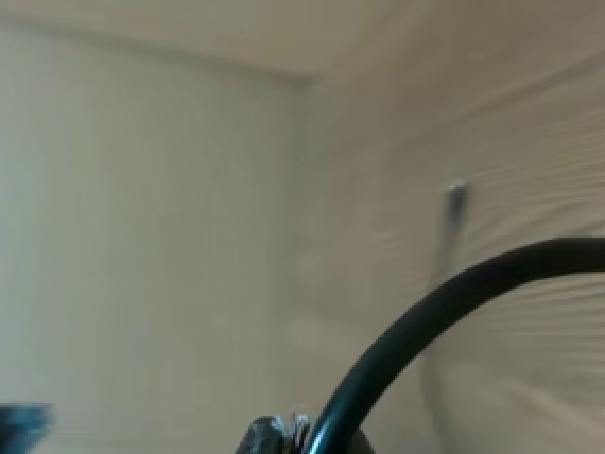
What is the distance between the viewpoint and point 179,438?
1.111m

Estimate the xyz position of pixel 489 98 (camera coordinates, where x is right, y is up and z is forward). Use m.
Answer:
(0.149, 0.102, 0.540)

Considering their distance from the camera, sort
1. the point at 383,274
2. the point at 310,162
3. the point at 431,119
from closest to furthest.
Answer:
the point at 431,119 < the point at 383,274 < the point at 310,162

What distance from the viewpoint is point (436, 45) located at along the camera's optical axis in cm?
65.3

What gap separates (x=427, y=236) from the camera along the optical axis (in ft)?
2.043

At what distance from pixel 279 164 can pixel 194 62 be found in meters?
0.214

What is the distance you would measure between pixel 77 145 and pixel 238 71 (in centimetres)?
28.0

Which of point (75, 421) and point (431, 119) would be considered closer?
point (431, 119)

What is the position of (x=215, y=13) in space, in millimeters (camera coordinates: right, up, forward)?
(-115, 283, 907)

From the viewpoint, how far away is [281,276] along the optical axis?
45.12 inches

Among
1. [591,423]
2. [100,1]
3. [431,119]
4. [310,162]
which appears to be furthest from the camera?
[310,162]

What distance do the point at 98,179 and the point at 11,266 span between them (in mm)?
181

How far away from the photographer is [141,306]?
3.591 feet

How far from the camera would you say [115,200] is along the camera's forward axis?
107.9 centimetres

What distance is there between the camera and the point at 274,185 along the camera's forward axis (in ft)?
3.766

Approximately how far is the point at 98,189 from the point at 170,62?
23.0cm

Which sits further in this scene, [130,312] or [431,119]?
[130,312]

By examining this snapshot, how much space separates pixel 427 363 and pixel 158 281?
23.92 inches

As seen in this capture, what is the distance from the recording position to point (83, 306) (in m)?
1.071

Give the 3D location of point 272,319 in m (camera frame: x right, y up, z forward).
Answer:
(-0.048, -0.152, 1.148)

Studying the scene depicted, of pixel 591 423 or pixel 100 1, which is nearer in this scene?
pixel 591 423

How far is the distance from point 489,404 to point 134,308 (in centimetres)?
71.7

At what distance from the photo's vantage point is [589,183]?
1.345 ft
